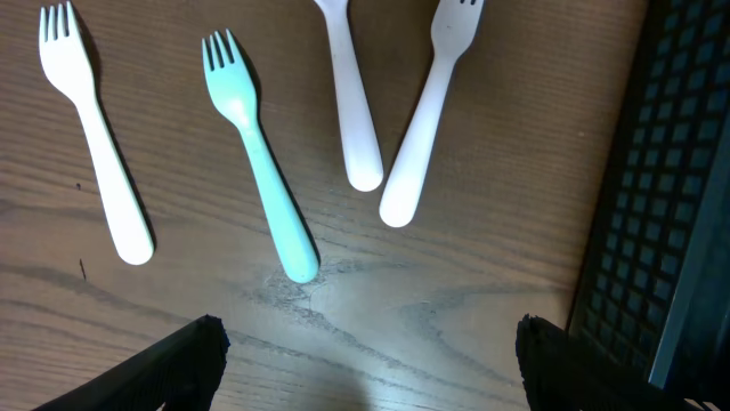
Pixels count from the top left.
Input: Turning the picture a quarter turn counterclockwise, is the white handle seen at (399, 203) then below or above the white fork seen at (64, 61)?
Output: Above
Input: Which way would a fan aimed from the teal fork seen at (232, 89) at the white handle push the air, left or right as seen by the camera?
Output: Right
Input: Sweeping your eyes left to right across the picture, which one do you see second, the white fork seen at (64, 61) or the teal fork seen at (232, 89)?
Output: The teal fork
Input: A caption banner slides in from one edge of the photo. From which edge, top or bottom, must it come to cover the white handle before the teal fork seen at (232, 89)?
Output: Bottom
